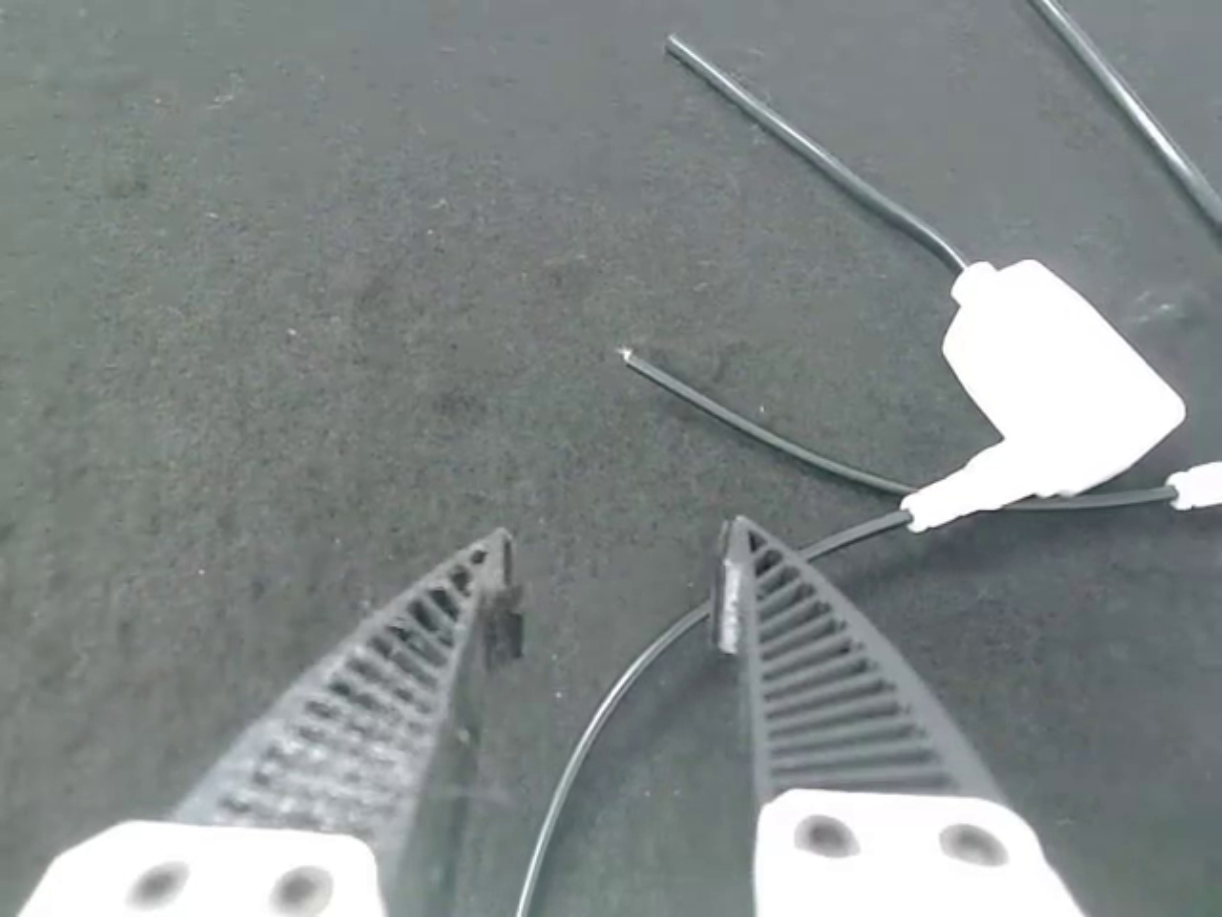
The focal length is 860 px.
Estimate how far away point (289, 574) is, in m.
0.20
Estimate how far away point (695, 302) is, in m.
0.23
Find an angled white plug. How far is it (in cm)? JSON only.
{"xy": [1075, 402], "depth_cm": 18.6}
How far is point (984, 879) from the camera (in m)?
0.07
